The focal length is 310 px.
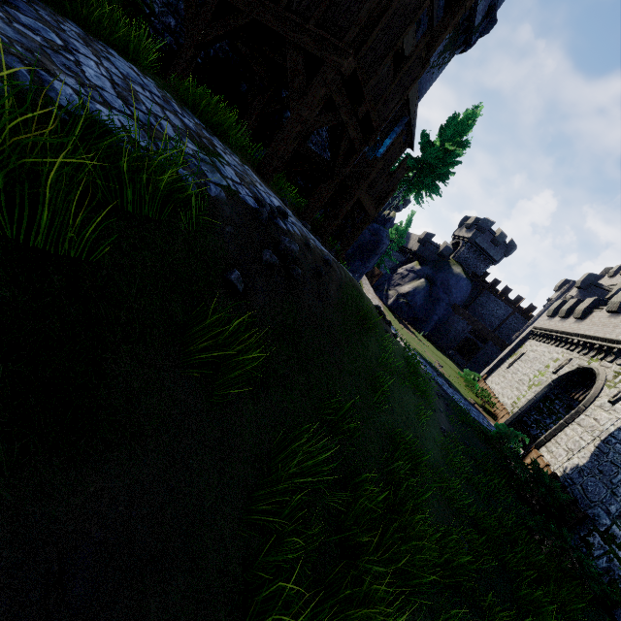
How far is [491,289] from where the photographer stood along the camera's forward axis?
4625cm

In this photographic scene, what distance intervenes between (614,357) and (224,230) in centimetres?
2289

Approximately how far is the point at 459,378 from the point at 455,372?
195cm

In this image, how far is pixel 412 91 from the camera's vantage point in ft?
79.2

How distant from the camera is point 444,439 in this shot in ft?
34.6

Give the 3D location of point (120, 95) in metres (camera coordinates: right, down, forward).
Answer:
(-1.94, -2.19, 3.17)

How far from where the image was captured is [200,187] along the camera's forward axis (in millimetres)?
3273

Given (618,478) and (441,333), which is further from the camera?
(441,333)

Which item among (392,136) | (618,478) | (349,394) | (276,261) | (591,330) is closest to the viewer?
(276,261)

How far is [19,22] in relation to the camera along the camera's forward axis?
2635 mm

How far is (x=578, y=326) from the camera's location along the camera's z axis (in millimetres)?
23078

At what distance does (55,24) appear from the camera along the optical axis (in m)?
3.20

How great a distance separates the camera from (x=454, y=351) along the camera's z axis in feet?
135

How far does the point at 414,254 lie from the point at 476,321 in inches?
503

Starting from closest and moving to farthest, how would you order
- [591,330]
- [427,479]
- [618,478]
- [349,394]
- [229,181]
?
1. [229,181]
2. [349,394]
3. [427,479]
4. [618,478]
5. [591,330]

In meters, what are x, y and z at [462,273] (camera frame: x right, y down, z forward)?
(20.72, -5.10, 42.38)

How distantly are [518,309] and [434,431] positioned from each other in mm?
45028

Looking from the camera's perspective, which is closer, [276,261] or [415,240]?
[276,261]

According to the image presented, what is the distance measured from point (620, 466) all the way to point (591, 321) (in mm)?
13681

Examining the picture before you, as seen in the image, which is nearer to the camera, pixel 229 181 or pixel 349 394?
pixel 229 181

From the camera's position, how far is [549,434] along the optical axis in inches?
658

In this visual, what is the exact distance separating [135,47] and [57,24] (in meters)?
1.90

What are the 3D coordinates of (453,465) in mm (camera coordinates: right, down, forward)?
(4145, 4482, 8992)
